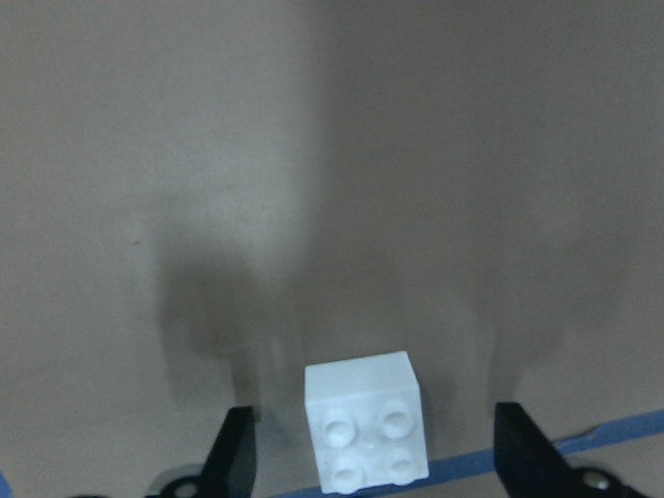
- the point at (376, 250) distance from the point at (175, 217) (cm): 6
- the point at (175, 217) camera distance (cm): 13
- closer: the point at (115, 441) or the point at (134, 107): point at (134, 107)
- the point at (192, 337) depth estimate (cm): 14
- the point at (498, 197) z-depth (cm): 13
- real distance the point at (498, 197) to the point at (478, 26) (cm): 4
- distance the point at (115, 441) to the point at (134, 107) (cm): 10
